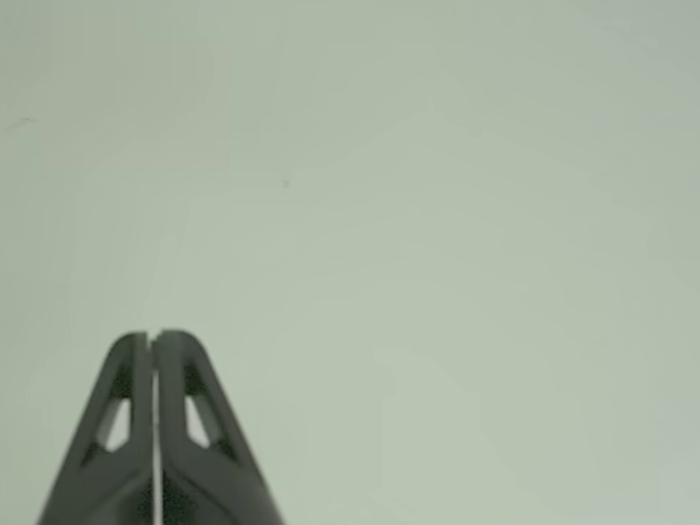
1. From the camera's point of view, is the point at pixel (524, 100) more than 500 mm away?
Yes.
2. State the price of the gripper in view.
Can't tell from the photo
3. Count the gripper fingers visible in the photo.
Two
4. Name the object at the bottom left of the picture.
A dark gray robot gripper
